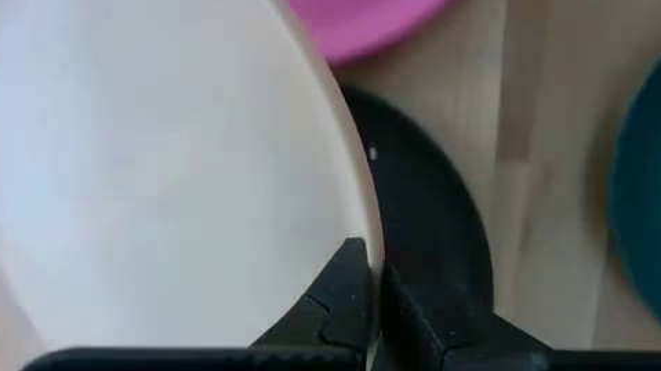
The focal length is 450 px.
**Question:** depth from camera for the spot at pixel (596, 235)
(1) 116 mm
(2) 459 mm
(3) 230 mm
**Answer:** (3) 230 mm

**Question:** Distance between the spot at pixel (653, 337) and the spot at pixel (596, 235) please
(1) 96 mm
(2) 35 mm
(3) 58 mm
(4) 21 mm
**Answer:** (3) 58 mm

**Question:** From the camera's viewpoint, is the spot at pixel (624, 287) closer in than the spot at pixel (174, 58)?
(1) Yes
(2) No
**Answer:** (2) No

